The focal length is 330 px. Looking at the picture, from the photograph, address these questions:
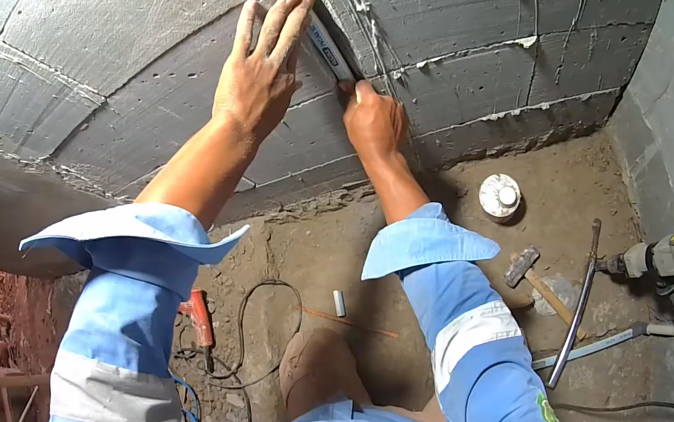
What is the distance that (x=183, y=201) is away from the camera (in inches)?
9.86

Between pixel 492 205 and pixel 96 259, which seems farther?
pixel 492 205

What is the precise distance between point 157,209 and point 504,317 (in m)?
0.35

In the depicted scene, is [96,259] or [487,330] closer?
[96,259]

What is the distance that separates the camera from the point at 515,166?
74.7cm

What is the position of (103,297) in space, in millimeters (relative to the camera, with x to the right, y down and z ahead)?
(-158, 58, 174)

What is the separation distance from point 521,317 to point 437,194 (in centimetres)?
39.0

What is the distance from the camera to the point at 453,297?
0.33 m

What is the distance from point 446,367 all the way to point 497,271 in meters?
0.51

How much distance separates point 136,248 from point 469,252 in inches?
13.01

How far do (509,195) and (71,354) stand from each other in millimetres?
763

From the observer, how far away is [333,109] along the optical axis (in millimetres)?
508

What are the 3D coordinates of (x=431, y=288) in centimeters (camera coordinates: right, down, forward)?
(10.9, 8.6, 35.2)

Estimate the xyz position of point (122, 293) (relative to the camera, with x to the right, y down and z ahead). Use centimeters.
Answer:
(-14.6, 5.6, 18.1)

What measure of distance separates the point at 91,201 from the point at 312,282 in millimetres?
623

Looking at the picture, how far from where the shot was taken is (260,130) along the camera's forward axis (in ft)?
1.10

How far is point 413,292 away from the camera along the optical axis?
37.7cm

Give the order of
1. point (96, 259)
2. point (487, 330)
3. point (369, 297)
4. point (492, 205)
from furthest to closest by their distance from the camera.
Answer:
point (369, 297) → point (492, 205) → point (487, 330) → point (96, 259)

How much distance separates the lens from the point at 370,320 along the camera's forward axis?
0.81 m

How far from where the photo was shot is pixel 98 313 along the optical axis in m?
0.17

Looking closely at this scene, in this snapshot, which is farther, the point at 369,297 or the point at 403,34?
the point at 369,297

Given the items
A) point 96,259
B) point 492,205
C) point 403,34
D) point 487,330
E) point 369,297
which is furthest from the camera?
point 369,297

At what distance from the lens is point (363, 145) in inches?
17.13
